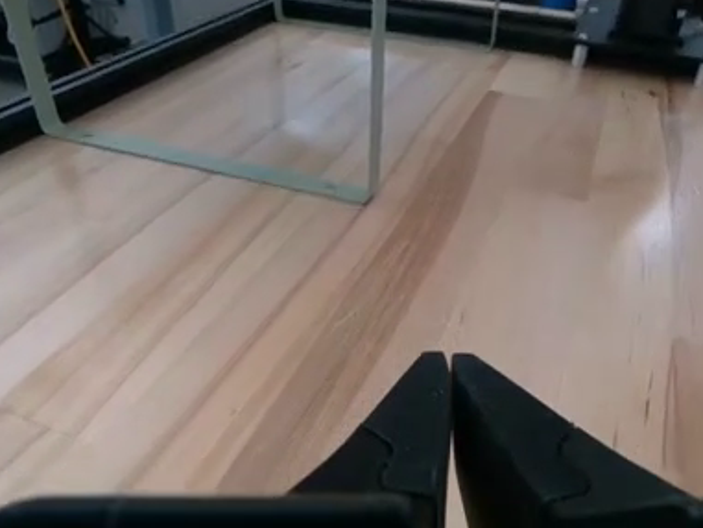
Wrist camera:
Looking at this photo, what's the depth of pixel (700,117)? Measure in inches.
Roughly 17.4 in.
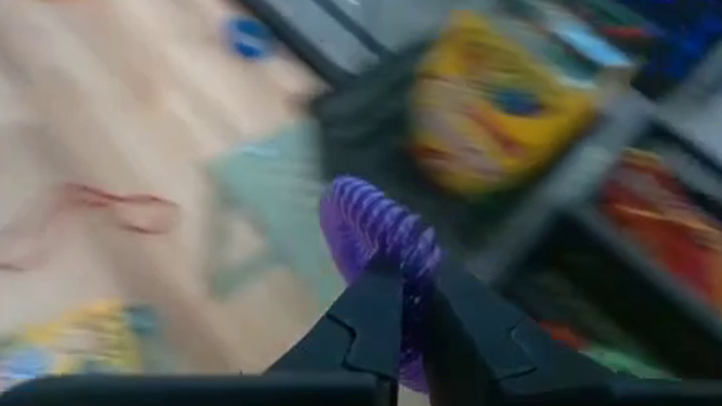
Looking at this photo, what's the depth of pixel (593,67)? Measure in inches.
Roughly 9.3 in.
